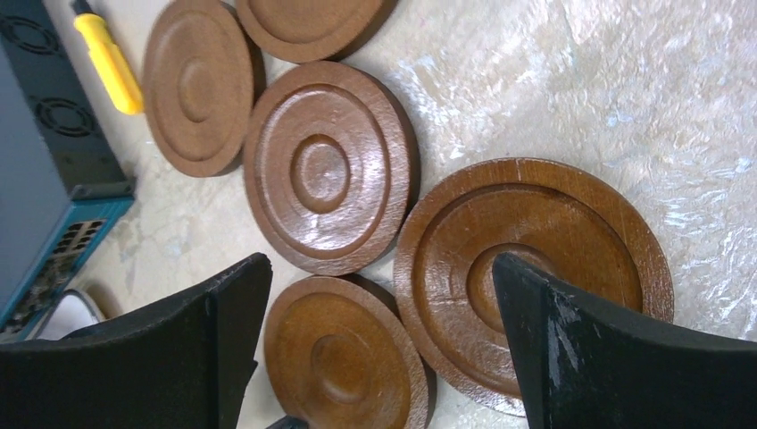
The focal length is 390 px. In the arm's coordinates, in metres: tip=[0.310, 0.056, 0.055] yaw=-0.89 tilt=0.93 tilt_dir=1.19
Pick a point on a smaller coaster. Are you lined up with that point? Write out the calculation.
Smaller coaster: pixel (351, 380)
Going straight down, the gripper lands at: (420, 247)
Error right in the picture ≈ -0.044 m
Error up in the picture ≈ -0.080 m
Picture right, in the arm's axes = (cos(yaw), sin(yaw)) = (cos(-0.89), sin(-0.89)) = (0.629, -0.777)
Picture up, in the arm's axes = (-sin(yaw), cos(yaw)) = (0.777, 0.629)
Move = error right · picture right + error up · picture up = -0.044 · (0.629, -0.777) + (-0.080) · (0.777, 0.629) = (-0.090, -0.016) m
New position = tip + move = (0.310, 0.056) + (-0.090, -0.016) = (0.220, 0.040) m
Length of the move = √((-0.090)² + (-0.016)²) = 0.091 m
Lined up (within 0.02 m)? 0.091 ≥ 0.02, so no
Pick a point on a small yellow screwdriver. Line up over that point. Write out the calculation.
Small yellow screwdriver: pixel (112, 66)
Going straight down, the gripper lands at: (420, 247)
Error right in the picture ≈ -0.241 m
Error up in the picture ≈ 0.110 m
Picture right, in the arm's axes = (cos(yaw), sin(yaw)) = (cos(-0.89), sin(-0.89)) = (0.629, -0.777)
Picture up, in the arm's axes = (-sin(yaw), cos(yaw)) = (0.777, 0.629)
Move = error right · picture right + error up · picture up = -0.241 · (0.629, -0.777) + 0.110 · (0.777, 0.629) = (-0.066, 0.256) m
New position = tip + move = (0.310, 0.056) + (-0.066, 0.256) = (0.244, 0.312) m
Length of the move = √((-0.066)² + 0.256²) = 0.264 m
Already lined up (within 0.02 m)? 0.264 ≥ 0.02, so no
